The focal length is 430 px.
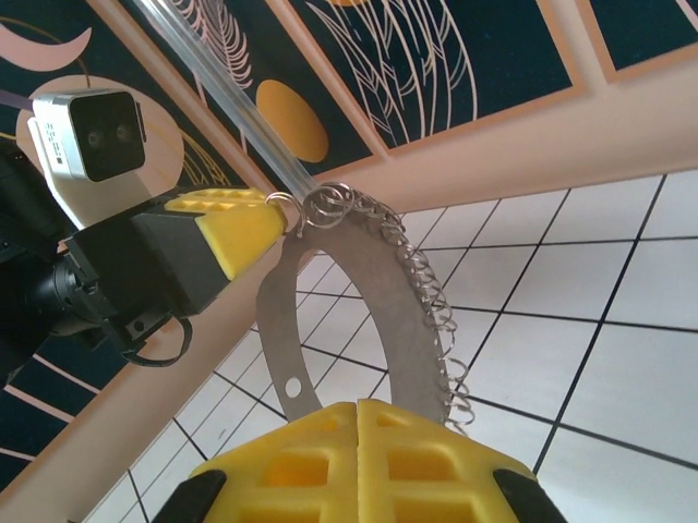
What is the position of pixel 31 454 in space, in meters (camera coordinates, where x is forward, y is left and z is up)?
(0.672, 0.500, -0.298)

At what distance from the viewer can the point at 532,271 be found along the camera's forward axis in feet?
1.51

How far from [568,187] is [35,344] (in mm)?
568

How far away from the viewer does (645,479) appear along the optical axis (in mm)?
262

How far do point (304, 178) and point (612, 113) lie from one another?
600mm

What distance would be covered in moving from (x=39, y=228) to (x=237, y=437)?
408 millimetres

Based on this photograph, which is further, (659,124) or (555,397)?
(659,124)

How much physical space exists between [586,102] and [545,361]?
0.962 ft

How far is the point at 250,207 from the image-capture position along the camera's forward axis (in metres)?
0.21

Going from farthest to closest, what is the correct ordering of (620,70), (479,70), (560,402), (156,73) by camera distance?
(156,73) → (479,70) → (620,70) → (560,402)

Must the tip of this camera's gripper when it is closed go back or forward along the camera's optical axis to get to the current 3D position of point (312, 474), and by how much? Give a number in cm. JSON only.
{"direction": "back", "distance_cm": 2.2}

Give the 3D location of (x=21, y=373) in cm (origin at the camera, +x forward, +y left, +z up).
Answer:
(66.5, 51.0, -16.7)

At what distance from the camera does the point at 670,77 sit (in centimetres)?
40.5

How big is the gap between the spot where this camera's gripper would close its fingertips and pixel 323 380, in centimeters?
47.1

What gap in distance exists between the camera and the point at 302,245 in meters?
0.22

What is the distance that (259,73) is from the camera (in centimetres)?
77.1

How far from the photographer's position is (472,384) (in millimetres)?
398

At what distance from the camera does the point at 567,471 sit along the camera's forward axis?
11.52 inches

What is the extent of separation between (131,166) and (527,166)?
1.631ft

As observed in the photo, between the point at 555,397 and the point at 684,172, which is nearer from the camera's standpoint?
the point at 555,397

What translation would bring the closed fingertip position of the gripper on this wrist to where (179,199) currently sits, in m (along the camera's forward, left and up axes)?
(0.136, 0.092, 0.070)

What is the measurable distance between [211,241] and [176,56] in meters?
0.75

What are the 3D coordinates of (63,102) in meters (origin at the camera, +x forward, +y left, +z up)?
(0.199, 0.133, 0.076)

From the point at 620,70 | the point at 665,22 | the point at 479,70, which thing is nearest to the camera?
the point at 665,22

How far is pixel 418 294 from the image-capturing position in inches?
8.42

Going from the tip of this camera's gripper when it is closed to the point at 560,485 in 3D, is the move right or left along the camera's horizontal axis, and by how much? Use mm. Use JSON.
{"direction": "right", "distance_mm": 141}

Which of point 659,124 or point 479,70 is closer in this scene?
point 659,124
